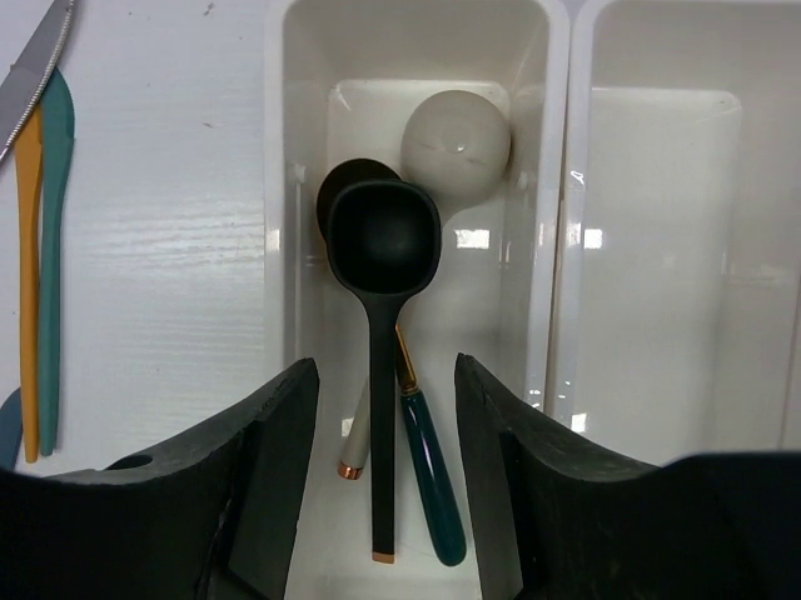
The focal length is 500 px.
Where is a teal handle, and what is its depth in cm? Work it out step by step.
Location: (441, 509)
Endpoints: (418, 483), (449, 475)
Apparent size = √((449 - 418)² + (483 - 475)²) = 32 px
Real size ≈ 1.4 cm
Depth = focal length × real size / apparent size = 500 × 1.4 / 32 = 21.9 cm
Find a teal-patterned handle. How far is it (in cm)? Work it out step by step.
Location: (56, 100)
Endpoints: (52, 453), (58, 72)
Apparent size = √((58 - 52)² + (453 - 72)²) = 381 px
Real size ≈ 18.0 cm
Depth = focal length × real size / apparent size = 500 × 18.0 / 381 = 23.6 cm
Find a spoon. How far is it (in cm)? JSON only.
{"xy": [384, 230], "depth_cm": 19.0}
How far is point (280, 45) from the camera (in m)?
0.16
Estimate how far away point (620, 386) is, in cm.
22.4
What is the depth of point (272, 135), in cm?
16.4
